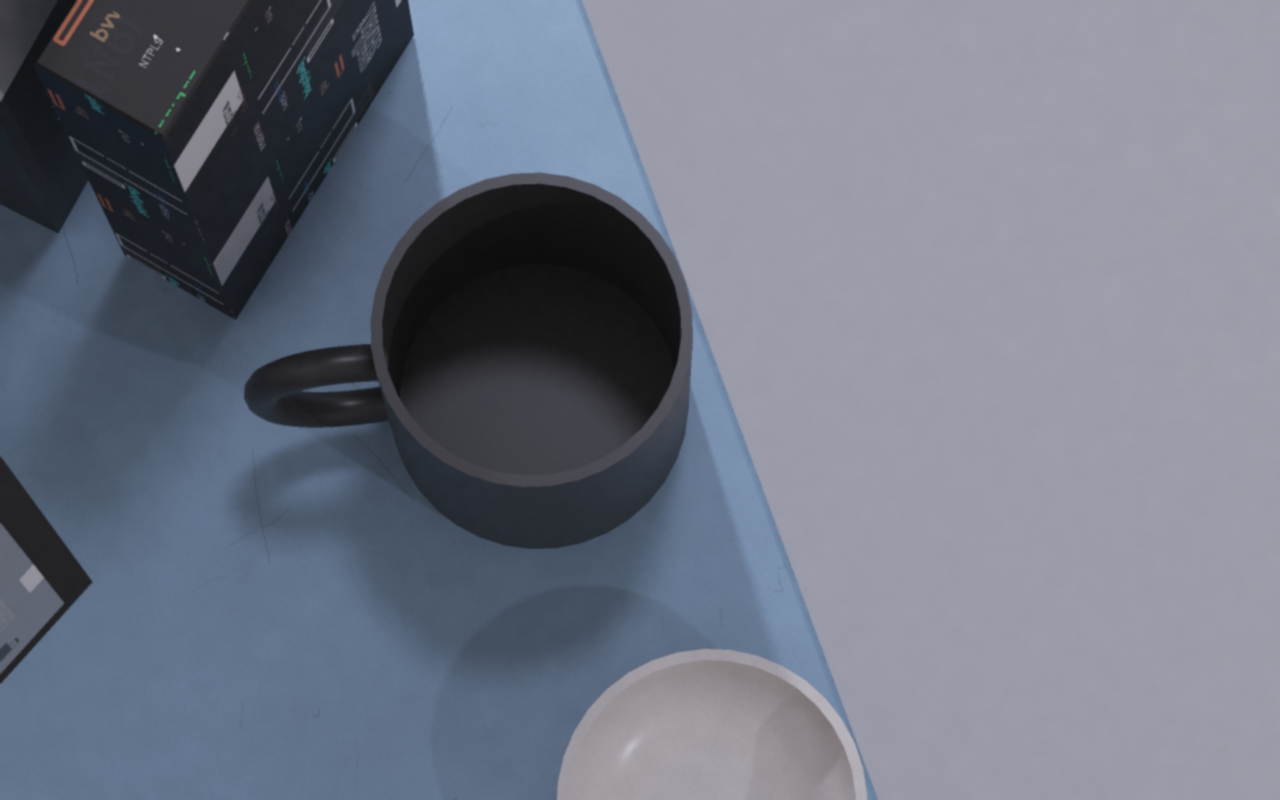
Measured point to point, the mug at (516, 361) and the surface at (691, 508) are 6.4 cm apart.
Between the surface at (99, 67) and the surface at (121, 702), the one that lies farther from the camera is the surface at (121, 702).
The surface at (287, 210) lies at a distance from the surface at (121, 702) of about 14.3 cm.
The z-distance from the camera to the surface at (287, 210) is 118.7 cm.
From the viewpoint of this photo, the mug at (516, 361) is 119.6 cm away.
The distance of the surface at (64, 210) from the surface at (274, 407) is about 10.2 cm.
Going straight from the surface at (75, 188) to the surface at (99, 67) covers 18.4 cm.
